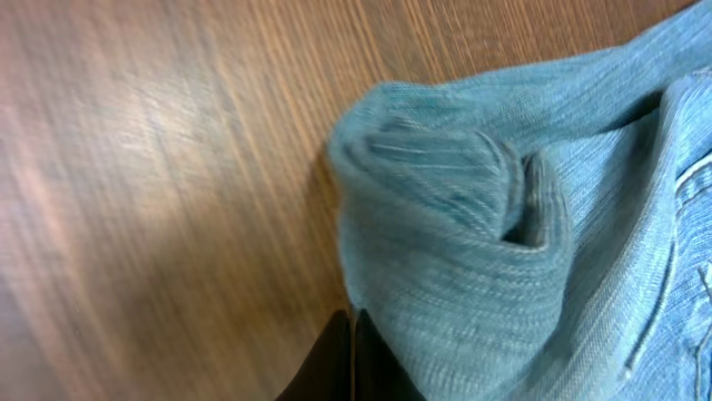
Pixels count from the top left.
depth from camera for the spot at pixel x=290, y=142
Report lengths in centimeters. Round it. It's roughly 11 cm from the lens.
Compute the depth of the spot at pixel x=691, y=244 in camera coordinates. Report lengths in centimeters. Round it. 18 cm.
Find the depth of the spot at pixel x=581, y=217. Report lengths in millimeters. 152 mm from the camera.
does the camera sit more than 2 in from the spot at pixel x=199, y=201 Yes.
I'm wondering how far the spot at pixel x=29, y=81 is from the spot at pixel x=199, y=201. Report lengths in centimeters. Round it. Straight line: 5 cm.
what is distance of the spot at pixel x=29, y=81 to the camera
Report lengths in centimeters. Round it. Its depth is about 8 cm.
